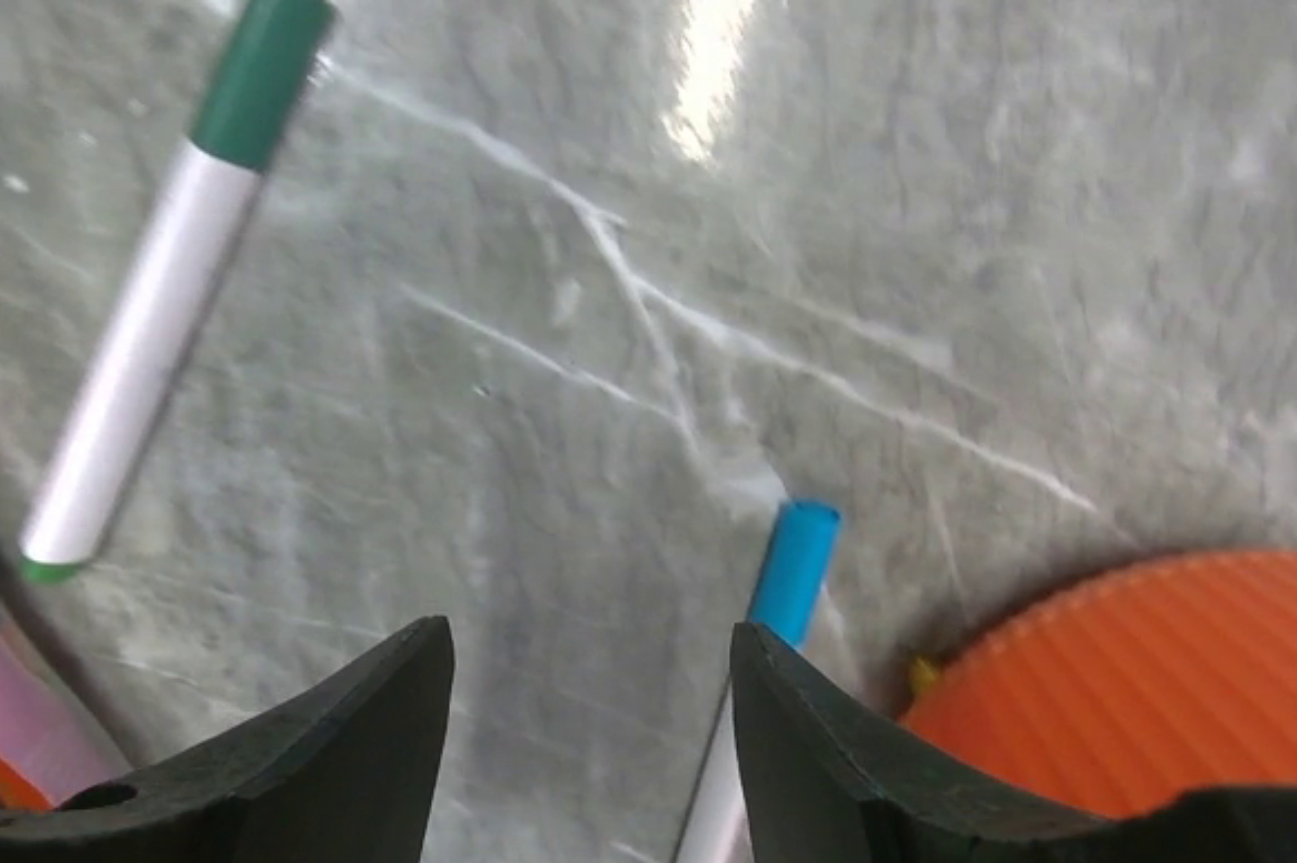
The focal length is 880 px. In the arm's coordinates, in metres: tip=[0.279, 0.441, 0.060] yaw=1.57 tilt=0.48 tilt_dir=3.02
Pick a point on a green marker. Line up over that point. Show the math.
Green marker: at (223, 161)
Going straight down, the gripper lands at: (582, 541)
Error right in the image ≈ -0.059 m
Error up in the image ≈ 0.075 m
Image right, in the arm's axes = (cos(yaw), sin(yaw)) = (cos(1.57), sin(1.57)) = (0.001, 1.000)
Image up, in the arm's axes = (-sin(yaw), cos(yaw)) = (-1.000, 0.001)
Move = error right × image right + error up × image up = -0.059 × (0.001, 1.000) + 0.075 × (-1.000, 0.001) = (-0.075, -0.059) m
Target = tip + move = (0.279, 0.441) + (-0.075, -0.059) = (0.204, 0.382) m
Distance to move = √((-0.075)² + (-0.059)²) = 0.095 m
Lined up to begin with (within 0.02 m)? 0.095 ≥ 0.02, so no
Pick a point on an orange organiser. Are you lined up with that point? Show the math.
Orange organiser: at (1157, 683)
Going straight down, the gripper lands at: (582, 541)
Error right in the image ≈ 0.098 m
Error up in the image ≈ -0.008 m
Image right, in the arm's axes = (cos(yaw), sin(yaw)) = (cos(1.57), sin(1.57)) = (0.001, 1.000)
Image up, in the arm's axes = (-sin(yaw), cos(yaw)) = (-1.000, 0.001)
Move = error right × image right + error up × image up = 0.098 × (0.001, 1.000) + (-0.008) × (-1.000, 0.001) = (0.008, 0.098) m
Target = tip + move = (0.279, 0.441) + (0.008, 0.098) = (0.287, 0.539) m
Distance to move = √(0.008² + 0.098²) = 0.098 m
Lined up (within 0.02 m)? 0.098 ≥ 0.02, so no
